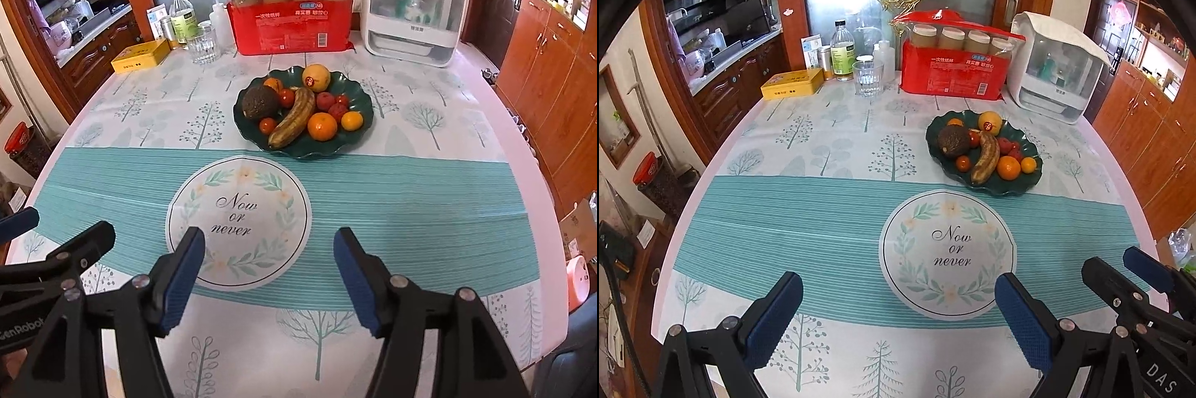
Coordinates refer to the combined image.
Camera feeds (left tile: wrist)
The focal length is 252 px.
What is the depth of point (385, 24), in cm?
46.2
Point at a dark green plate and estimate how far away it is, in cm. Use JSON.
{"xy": [362, 96], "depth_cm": 42.0}
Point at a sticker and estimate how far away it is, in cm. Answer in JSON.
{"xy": [309, 82], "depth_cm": 44.2}
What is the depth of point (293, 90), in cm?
44.4
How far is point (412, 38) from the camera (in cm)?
46.2
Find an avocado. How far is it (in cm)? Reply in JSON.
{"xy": [260, 102], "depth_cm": 39.1}
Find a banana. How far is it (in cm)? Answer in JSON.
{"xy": [294, 123], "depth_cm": 37.1}
